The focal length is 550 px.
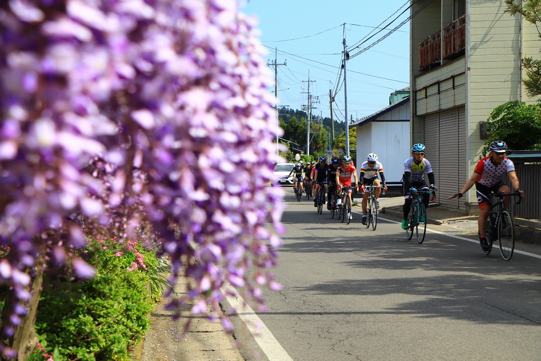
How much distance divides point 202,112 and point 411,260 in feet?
30.4

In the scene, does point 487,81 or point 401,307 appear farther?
point 487,81

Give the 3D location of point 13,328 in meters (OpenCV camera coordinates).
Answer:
(-1.12, 0.65, 2.38)

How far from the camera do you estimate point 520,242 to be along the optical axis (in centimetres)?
1229

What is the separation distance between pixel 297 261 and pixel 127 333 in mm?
6035

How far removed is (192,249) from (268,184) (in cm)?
46

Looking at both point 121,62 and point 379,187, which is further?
point 379,187

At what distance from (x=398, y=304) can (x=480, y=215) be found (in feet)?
15.0

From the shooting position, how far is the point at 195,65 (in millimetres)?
1303

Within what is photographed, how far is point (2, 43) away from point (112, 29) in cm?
21

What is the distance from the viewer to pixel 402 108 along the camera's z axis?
36.5m

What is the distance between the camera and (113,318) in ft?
13.8

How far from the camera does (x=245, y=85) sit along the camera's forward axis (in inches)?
64.1

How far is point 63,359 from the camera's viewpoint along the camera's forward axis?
362 cm

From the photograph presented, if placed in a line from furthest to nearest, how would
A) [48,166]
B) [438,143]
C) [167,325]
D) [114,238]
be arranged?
1. [438,143]
2. [167,325]
3. [114,238]
4. [48,166]

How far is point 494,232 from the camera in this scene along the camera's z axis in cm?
1021

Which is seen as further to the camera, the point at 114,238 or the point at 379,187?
the point at 379,187

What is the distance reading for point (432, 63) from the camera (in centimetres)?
2159

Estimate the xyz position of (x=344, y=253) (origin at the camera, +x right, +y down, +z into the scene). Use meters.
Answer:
(1.49, 1.46, 10.97)

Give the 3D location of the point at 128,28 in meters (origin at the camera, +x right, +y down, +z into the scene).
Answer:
(-0.30, -0.32, 1.14)

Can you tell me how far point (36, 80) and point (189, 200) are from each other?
490 mm

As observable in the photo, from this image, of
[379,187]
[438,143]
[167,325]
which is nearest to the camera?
[167,325]

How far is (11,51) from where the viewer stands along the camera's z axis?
1035 mm
